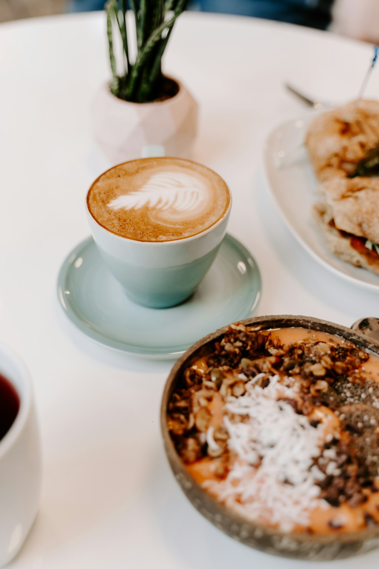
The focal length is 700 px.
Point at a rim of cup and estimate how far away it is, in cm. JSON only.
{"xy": [173, 240], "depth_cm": 44.2}
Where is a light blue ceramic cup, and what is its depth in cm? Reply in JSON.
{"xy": [159, 262], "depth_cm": 44.9}
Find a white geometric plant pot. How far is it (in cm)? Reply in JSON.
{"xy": [144, 124], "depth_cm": 58.9}
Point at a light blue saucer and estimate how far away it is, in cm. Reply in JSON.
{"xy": [156, 325], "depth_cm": 48.4}
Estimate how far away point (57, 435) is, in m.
0.43
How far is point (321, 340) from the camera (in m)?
0.42
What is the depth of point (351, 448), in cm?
37.0
